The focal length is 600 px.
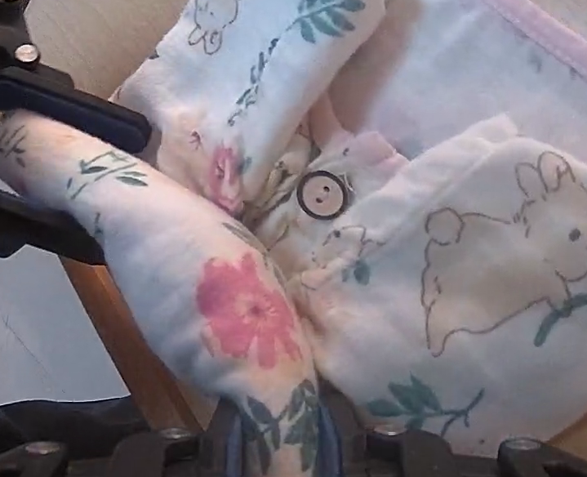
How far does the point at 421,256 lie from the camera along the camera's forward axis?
141 mm

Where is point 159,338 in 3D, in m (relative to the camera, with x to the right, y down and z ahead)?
(-0.033, 0.025, 0.146)

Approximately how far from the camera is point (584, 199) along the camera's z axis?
0.393ft

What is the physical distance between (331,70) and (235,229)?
0.051 metres

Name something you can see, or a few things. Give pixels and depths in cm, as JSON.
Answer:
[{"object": "rolled strip", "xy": [226, 278], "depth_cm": 14.3}]

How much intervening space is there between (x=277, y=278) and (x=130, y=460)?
7.9cm

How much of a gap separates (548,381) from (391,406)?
3.9 cm

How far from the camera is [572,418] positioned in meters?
0.131

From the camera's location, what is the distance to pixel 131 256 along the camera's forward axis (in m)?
0.154

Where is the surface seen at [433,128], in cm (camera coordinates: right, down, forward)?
(3.8, -3.0, 15.9)

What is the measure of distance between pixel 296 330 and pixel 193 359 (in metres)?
0.027

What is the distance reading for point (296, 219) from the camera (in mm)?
175

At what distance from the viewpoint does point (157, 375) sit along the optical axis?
0.224 metres

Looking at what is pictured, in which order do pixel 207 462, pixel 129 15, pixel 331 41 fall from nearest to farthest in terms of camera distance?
pixel 207 462
pixel 331 41
pixel 129 15

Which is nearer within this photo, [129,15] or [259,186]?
[259,186]

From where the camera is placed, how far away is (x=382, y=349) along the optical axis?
144mm

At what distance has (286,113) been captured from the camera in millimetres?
170

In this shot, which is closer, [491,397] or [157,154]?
[491,397]
